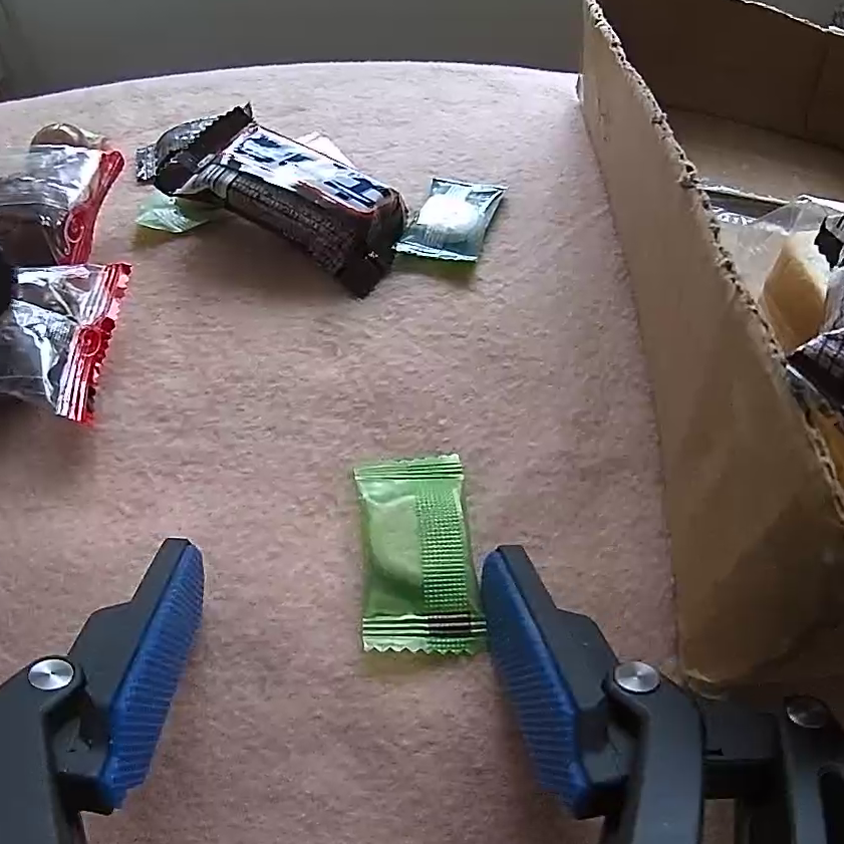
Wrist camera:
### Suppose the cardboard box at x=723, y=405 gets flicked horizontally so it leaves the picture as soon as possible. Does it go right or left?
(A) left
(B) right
(B)

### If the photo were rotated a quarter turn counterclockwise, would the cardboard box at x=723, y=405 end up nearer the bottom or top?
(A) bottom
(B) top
(B)

